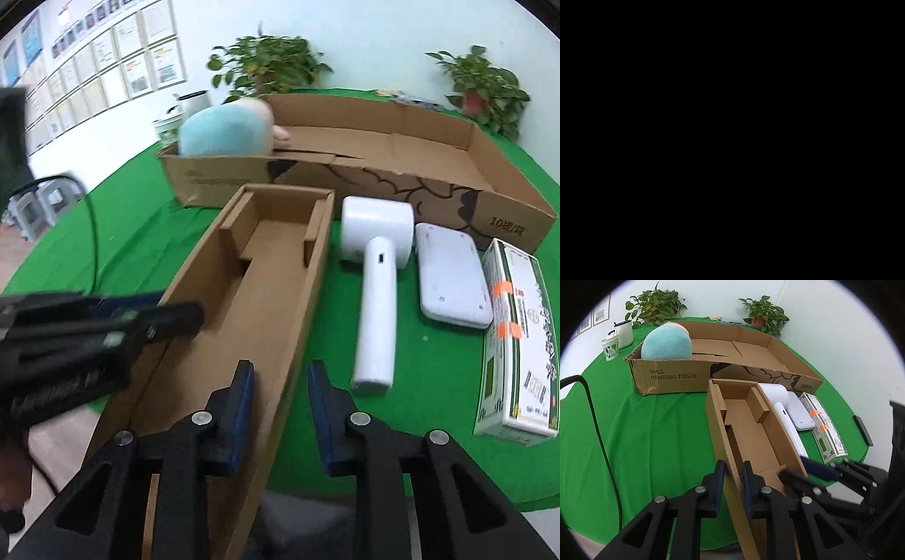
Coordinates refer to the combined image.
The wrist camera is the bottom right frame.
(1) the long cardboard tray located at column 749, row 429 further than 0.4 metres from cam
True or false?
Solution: false
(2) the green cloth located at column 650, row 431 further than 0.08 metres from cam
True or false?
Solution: true
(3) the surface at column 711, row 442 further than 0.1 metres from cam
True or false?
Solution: true
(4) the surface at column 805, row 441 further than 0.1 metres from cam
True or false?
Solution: true
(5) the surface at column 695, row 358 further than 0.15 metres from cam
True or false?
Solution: true
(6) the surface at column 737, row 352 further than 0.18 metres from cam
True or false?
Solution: true
